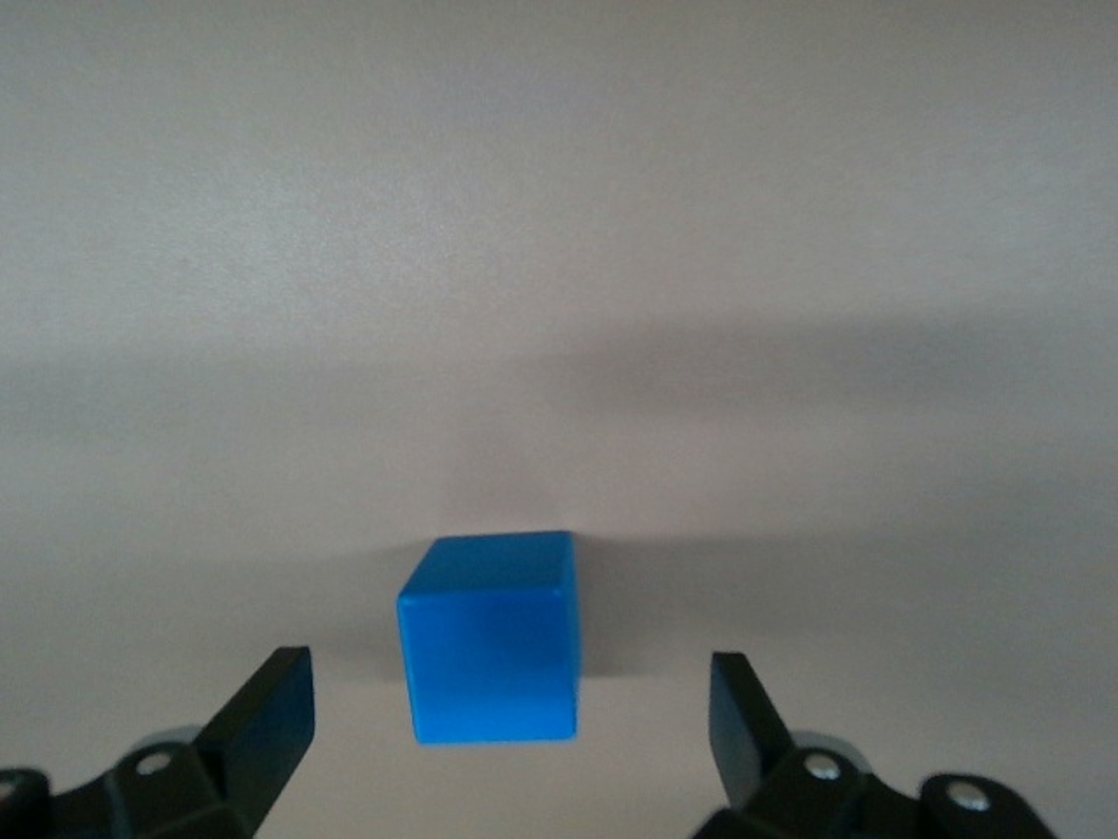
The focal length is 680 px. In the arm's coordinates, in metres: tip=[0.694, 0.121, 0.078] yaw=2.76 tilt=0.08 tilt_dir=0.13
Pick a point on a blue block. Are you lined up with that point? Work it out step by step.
Blue block: pixel (493, 640)
Spot straight below the gripper: (533, 608)
Gap right in the image ≈ -0.012 m
Gap up in the image ≈ -0.010 m
Image right, in the arm's axes = (cos(yaw), sin(yaw)) = (cos(2.76), sin(2.76)) = (-0.928, 0.372)
Image up, in the arm's axes = (-sin(yaw), cos(yaw)) = (-0.372, -0.928)
Move = gap right × image right + gap up × image up = -0.012 × (-0.928, 0.372) + (-0.010) × (-0.372, -0.928) = (0.015, 0.005) m
New position = tip + move = (0.694, 0.121) + (0.015, 0.005) = (0.709, 0.126) m
Distance to move = √(0.015² + 0.005²) = 0.016 m
Lined up (within 0.02 m)? 0.016 < 0.02, so yes
